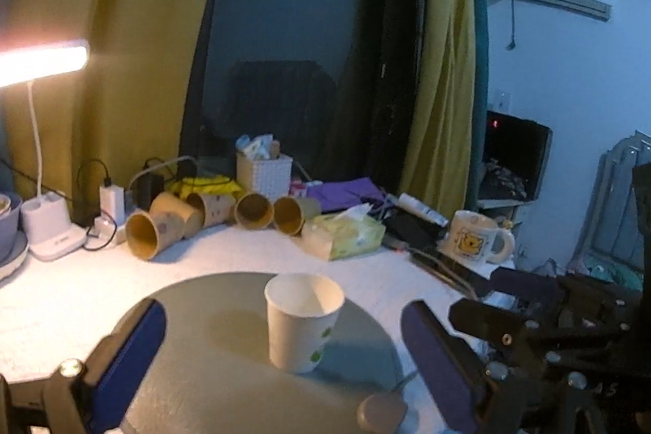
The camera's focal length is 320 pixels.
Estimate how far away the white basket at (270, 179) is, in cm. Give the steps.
Physical size ~ 11.9 cm
Opposite edges: (236, 177), (290, 178)
Size in pixels = sqrt((290 - 236)**2 + (178 - 177)**2) = 54 px
Distance from the camera = focal length * physical size / size in pixels = 320 * 11.9 / 54 = 70.5 cm
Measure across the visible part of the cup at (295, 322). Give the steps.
Physical size ~ 6.0 cm
Opposite edges: (268, 325), (336, 320)
Size in pixels = sqrt((336 - 268)**2 + (325 - 320)**2) = 68 px
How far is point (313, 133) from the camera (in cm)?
109.0
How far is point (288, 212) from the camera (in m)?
0.602
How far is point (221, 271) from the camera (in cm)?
45.6
